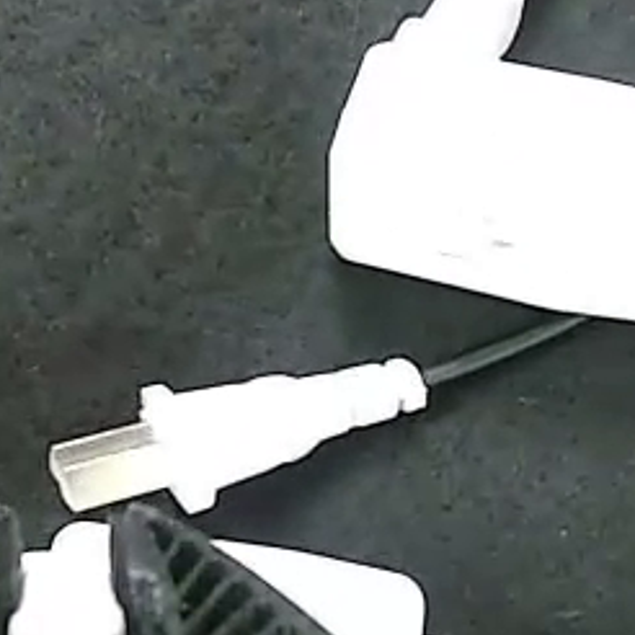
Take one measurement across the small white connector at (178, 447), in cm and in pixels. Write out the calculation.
Real span ≈ 4.7 cm
Endpoints: (50, 462), (368, 427)
Span in pixels = √((368 − 50)² + (462 − 427)²) = 320 px
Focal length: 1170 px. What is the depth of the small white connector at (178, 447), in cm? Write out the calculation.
Depth = focal length × real span ÷ span in pixels = 1170 × 4.7 ÷ 320 = 17.2 cm
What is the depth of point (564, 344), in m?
0.169
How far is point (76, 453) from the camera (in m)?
0.163
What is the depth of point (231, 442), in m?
0.157
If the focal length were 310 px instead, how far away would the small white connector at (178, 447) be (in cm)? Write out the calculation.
Depth = focal length × real span ÷ span in pixels = 310 × 4.7 ÷ 320 = 4.6 cm
